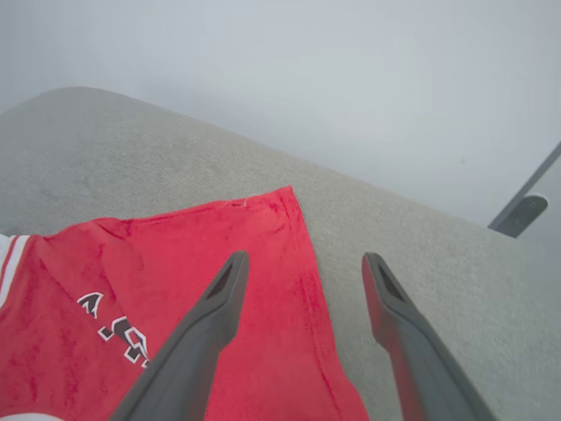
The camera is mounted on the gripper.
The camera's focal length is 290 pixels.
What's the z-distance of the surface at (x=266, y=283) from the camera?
about 261 mm

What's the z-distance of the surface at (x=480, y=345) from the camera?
about 226 mm

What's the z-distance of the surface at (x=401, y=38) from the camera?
about 377 mm

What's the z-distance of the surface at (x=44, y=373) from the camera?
about 231 mm

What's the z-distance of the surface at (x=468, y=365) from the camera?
about 216 mm

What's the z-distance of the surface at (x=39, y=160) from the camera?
about 382 mm

